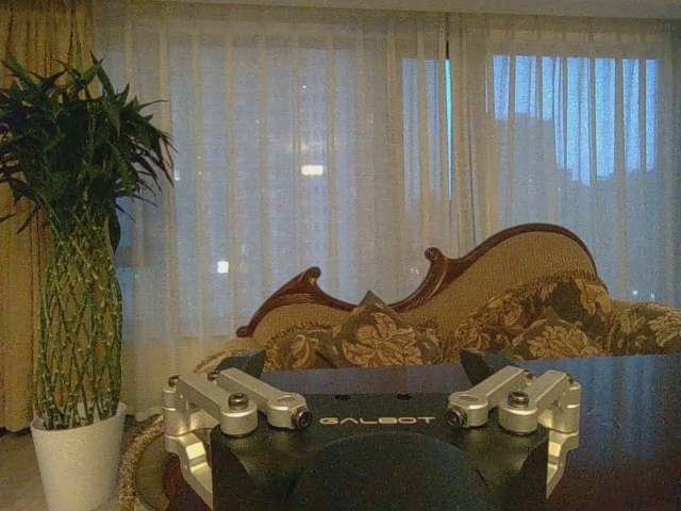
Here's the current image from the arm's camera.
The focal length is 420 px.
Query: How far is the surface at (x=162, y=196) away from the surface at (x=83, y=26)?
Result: Around 0.96 metres
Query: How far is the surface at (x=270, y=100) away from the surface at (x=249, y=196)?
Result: Around 0.58 metres
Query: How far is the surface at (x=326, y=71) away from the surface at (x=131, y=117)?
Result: Around 1.25 metres
